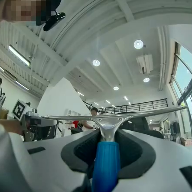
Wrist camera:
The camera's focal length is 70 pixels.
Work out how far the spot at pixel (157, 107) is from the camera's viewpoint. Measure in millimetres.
The spot at pixel (157, 107) lies at roughly 3699 mm from the camera.
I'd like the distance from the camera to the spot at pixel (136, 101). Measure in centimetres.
Along the camera's viewing axis, the spot at pixel (136, 101) is 500.5 cm out.
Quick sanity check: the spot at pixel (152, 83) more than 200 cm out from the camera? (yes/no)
Yes.
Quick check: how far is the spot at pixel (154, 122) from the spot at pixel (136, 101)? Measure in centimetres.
distance from the spot at pixel (154, 122) to the spot at pixel (136, 101) is roughly 266.1 cm
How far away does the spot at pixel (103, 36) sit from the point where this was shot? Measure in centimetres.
In this image, the depth of the spot at pixel (103, 36) is roughly 101.9 cm.
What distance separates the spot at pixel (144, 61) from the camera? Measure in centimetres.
The spot at pixel (144, 61) lies at roughly 313.5 cm from the camera.
